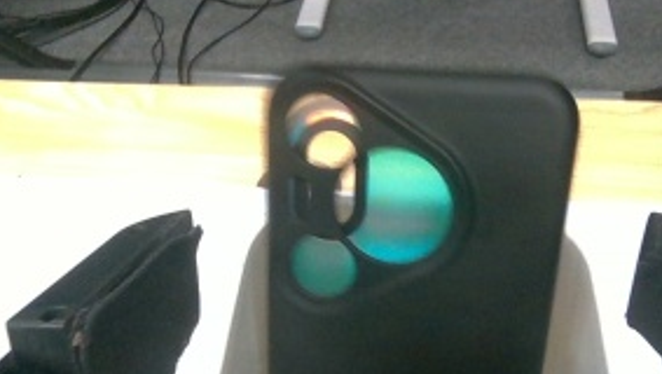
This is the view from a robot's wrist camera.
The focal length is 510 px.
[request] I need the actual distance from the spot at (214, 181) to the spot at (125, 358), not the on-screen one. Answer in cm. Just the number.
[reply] 23.8
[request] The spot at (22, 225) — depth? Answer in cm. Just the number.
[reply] 27.1
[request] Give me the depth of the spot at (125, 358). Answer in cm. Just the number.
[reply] 7.1
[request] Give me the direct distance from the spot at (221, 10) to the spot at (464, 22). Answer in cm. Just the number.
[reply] 66.6
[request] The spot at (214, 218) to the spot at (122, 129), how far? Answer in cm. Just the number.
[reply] 11.5
